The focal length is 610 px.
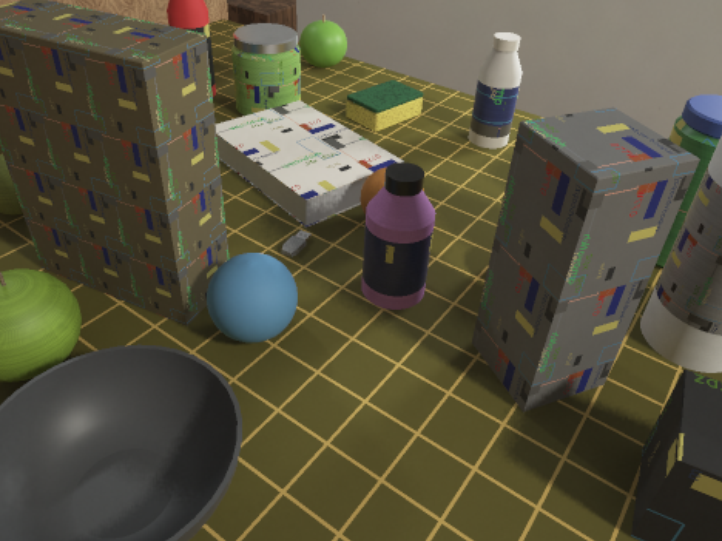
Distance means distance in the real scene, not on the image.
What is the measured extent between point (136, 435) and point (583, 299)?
0.988 ft

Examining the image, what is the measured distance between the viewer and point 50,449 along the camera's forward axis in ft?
1.26

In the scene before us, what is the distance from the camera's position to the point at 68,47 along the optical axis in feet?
1.22

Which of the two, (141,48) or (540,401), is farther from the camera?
(540,401)

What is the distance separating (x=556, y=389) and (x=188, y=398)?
254 mm

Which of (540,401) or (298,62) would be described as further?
(298,62)

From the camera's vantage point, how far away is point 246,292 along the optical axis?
0.44m

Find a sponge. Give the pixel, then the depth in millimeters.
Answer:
[384,105], 759 millimeters

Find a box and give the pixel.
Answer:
(576, 248)

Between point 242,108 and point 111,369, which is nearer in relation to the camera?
point 111,369

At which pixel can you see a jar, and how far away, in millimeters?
[266,67], 727 millimeters

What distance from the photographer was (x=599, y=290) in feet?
1.26

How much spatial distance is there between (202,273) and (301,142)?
0.24 m

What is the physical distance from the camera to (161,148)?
394 millimetres

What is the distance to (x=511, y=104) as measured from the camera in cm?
71.8

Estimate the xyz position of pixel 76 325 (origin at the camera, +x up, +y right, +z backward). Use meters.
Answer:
(-0.039, -0.202, -0.437)

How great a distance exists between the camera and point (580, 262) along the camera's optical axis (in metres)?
0.36

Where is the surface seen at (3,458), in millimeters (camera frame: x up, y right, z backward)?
(-108, -207, -361)

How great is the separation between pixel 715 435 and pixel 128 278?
41.5cm

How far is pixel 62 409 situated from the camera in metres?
0.39
